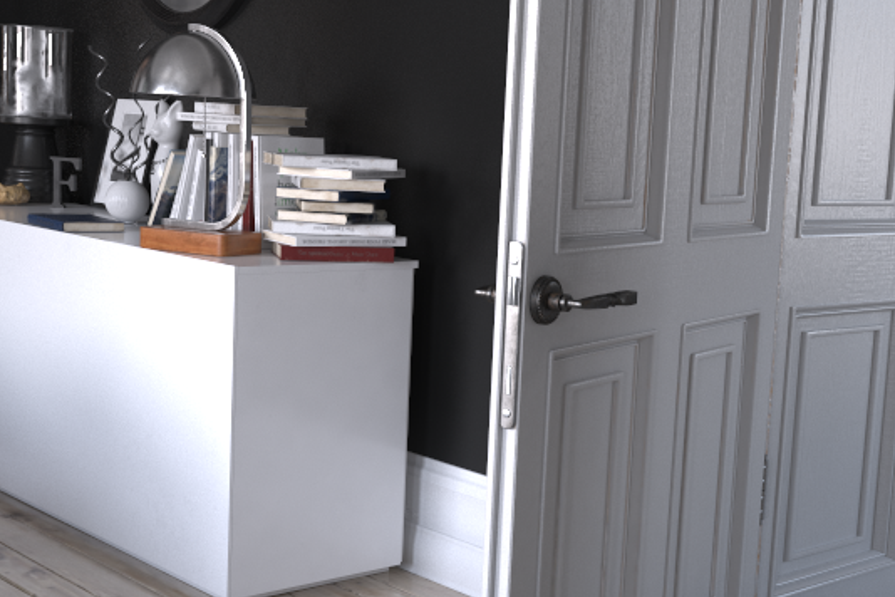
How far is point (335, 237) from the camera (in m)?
3.951
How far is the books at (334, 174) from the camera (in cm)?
398.4
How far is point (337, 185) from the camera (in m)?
3.957
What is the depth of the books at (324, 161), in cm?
395.8
